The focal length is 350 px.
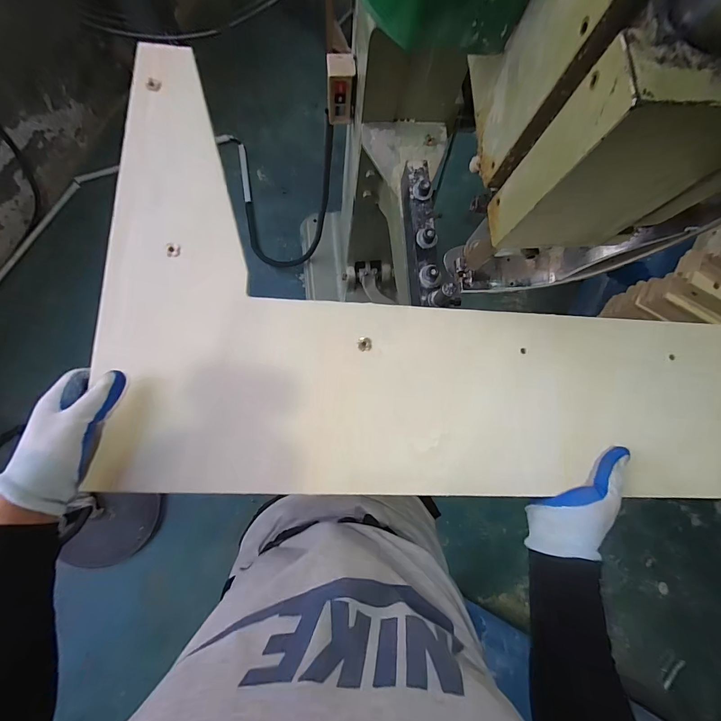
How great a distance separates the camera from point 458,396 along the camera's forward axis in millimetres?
428

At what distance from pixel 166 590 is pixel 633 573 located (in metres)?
1.800

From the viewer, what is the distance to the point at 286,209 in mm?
1504

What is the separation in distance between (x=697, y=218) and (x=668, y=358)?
24.9cm

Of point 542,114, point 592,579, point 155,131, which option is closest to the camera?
point 542,114

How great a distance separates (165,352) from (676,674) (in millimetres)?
2096

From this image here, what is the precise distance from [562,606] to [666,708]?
1.655 m

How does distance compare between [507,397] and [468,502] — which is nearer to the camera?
[507,397]

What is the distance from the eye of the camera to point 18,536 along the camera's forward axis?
12.36 inches

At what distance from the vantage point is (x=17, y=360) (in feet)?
4.749

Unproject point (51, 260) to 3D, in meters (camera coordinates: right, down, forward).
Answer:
(-1.293, -0.419, 1.478)

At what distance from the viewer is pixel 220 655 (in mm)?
230

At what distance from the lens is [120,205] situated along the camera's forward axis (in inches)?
16.11

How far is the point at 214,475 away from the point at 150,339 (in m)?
0.167

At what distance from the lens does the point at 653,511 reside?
4.738ft

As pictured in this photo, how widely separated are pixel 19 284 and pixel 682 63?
1973 mm

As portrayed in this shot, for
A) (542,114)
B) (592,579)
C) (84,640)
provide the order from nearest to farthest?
(542,114) < (592,579) < (84,640)

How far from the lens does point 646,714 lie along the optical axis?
1.234 metres

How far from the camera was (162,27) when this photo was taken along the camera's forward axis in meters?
1.367

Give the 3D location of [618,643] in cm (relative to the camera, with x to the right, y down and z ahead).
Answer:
(99.5, 109.2, 136.5)

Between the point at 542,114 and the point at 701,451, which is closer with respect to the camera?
the point at 542,114

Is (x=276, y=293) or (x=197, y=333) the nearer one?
(x=197, y=333)

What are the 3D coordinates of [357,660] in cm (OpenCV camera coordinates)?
(-0.2, 19.8, 23.3)
